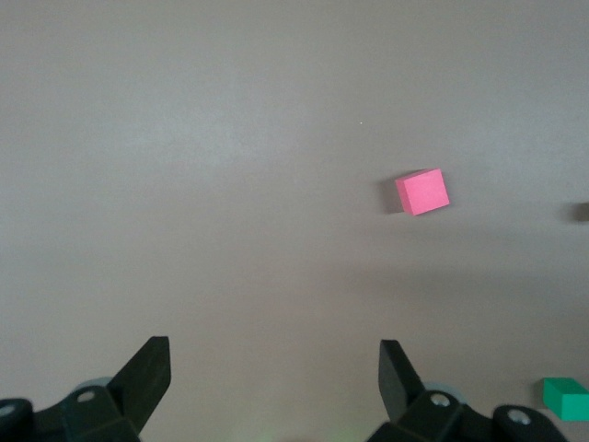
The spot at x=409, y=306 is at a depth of 64.9 cm.
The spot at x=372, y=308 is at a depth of 65.3 cm.
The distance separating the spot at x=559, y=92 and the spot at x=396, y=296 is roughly 43.5 cm.
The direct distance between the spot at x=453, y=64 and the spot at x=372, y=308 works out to 43.9 cm.
